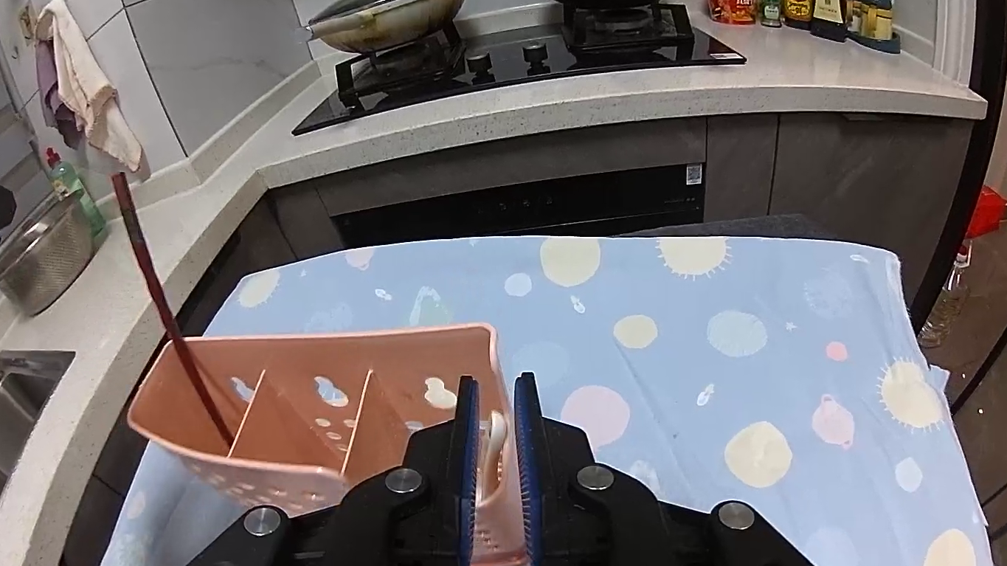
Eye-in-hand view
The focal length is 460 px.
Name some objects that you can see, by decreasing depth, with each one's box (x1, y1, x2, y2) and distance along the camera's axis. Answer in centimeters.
black gas stove: [293, 4, 746, 135]; 78.0 cm
brown chopstick: [111, 172, 233, 449]; 17.5 cm

